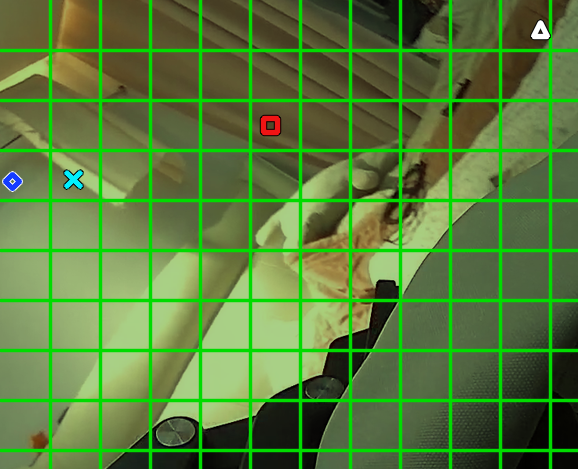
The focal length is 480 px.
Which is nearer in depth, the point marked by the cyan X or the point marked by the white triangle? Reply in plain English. Comparing the point marked by the cyan X with the point marked by the white triangle, the nearer to the camera is the point marked by the white triangle.
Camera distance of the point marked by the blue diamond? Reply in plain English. The depth of the point marked by the blue diamond is 1.89 m.
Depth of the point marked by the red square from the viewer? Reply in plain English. The camera's distance to the point marked by the red square comes out to 2.19 m.
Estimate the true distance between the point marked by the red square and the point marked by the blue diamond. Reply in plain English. The distance from the point marked by the red square to the point marked by the blue diamond is 1.24 m.
